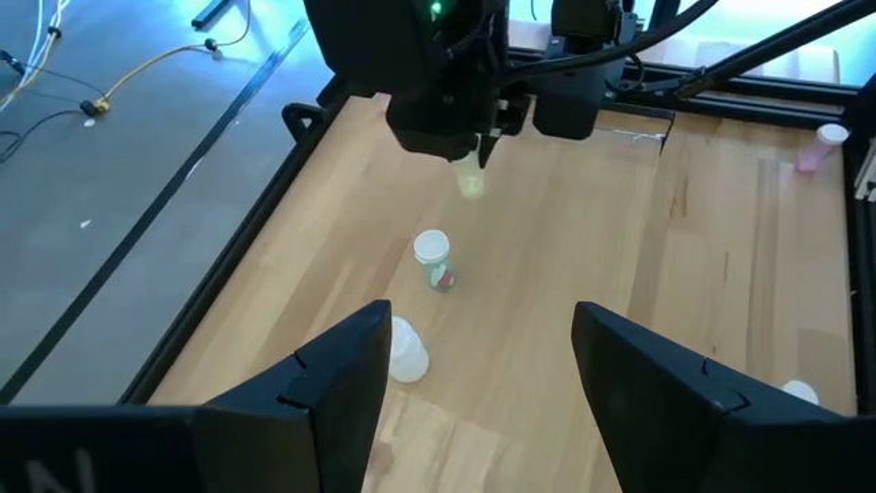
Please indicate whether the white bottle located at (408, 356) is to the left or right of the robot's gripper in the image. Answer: Left.
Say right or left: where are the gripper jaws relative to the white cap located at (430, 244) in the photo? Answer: Right.
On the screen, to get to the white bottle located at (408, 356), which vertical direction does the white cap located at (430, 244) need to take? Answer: Down.
